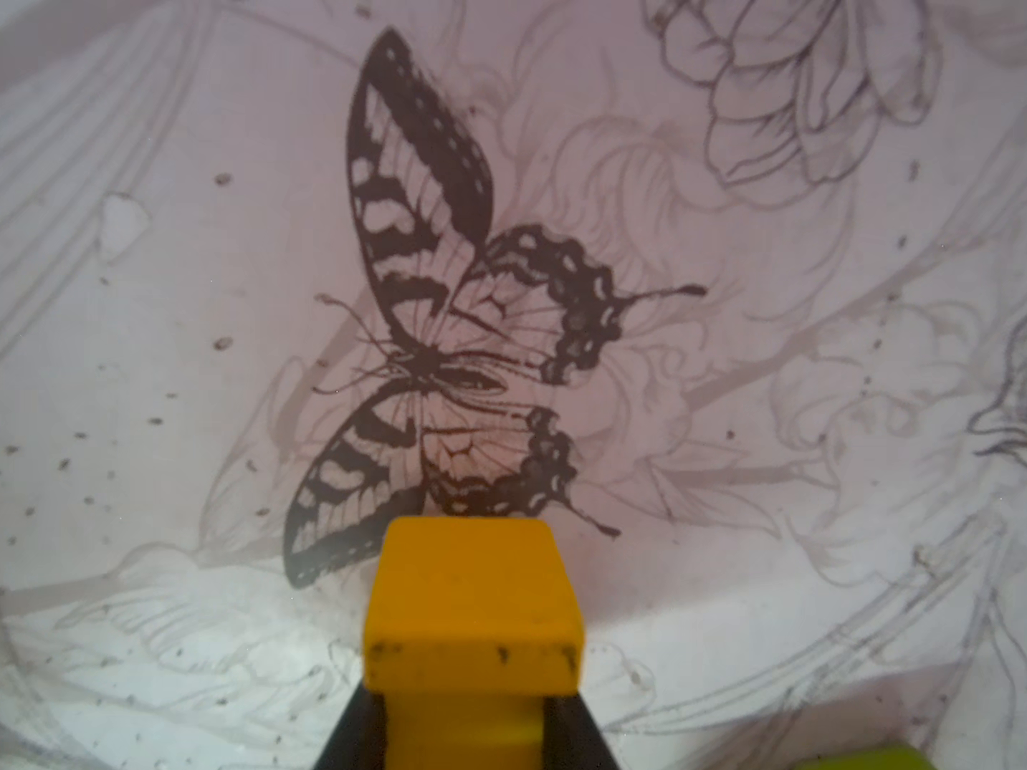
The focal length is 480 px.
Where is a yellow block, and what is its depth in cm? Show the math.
Pixel: (476, 622)
Endpoints: (370, 688), (576, 688)
Size in pixels = 576 − 370 = 206 px
Physical size ≈ 3.2 cm
Depth = focal length × physical size ÷ size in pixels = 480 × 3.2 ÷ 206 = 7.5 cm
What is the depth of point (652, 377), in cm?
8.9
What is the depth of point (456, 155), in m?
0.078
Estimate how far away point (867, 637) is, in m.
0.106
